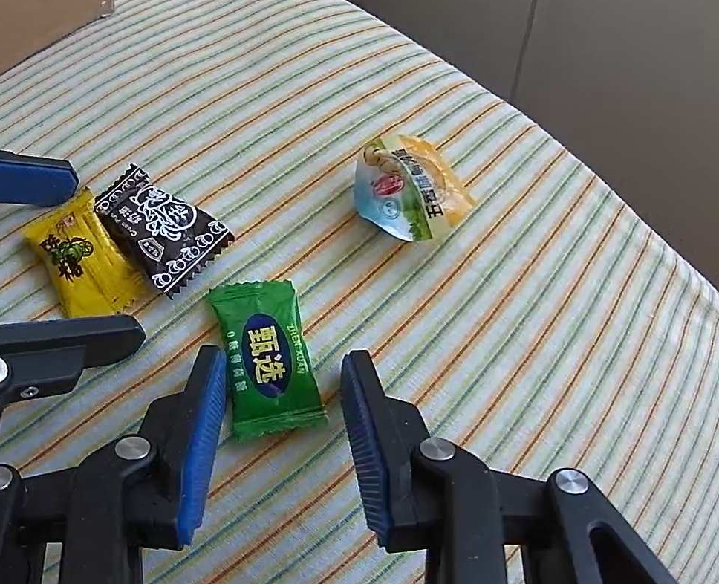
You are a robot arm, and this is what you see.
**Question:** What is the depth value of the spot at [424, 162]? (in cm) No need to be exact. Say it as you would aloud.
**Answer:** fifteen centimetres

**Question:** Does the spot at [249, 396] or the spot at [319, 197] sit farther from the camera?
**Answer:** the spot at [319, 197]

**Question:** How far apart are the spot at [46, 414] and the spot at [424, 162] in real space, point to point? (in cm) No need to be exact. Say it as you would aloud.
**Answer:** fourteen centimetres

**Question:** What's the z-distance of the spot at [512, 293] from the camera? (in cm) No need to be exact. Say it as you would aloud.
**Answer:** fifteen centimetres

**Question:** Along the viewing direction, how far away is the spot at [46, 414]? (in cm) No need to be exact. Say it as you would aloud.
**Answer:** ten centimetres

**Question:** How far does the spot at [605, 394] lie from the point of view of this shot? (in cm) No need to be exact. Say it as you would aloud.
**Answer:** fourteen centimetres

